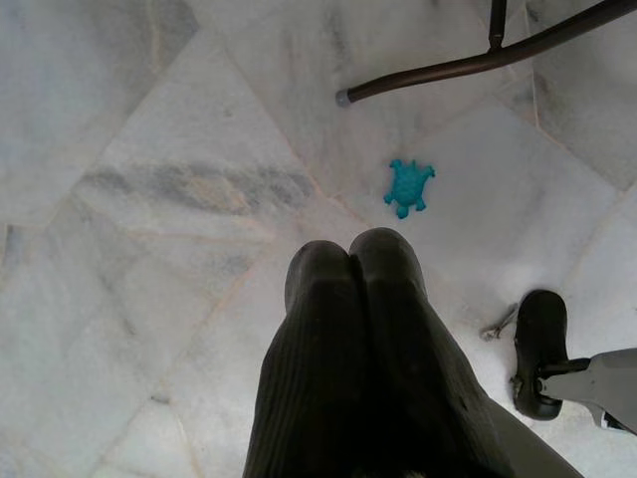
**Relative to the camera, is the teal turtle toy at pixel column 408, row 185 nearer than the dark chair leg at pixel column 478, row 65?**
No

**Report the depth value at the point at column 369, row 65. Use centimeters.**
65.7 cm

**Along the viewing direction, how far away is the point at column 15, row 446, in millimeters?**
674 mm

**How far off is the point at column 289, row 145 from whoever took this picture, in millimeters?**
660 mm

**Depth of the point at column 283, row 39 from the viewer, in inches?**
26.3 in

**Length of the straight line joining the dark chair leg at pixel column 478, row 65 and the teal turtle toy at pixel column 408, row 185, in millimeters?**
196 mm

